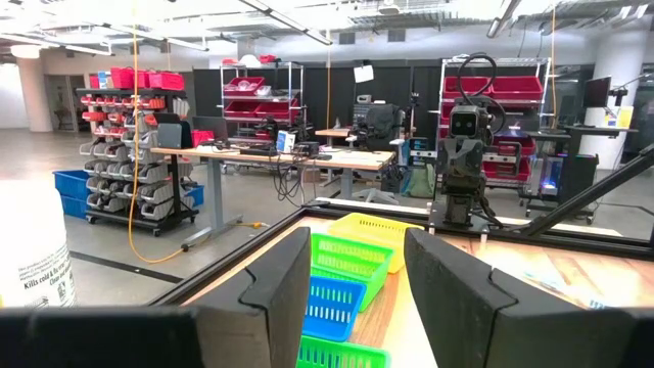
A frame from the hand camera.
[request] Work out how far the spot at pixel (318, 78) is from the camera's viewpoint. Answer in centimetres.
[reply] The spot at pixel (318, 78) sits about 479 cm away.
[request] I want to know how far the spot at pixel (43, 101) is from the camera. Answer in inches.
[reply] Roughly 197 in.
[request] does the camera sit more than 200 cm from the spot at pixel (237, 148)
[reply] Yep.
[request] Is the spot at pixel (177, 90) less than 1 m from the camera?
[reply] Nope.
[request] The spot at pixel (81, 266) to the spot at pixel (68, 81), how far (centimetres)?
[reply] approx 427 cm
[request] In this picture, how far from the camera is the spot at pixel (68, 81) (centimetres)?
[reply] About 509 cm.
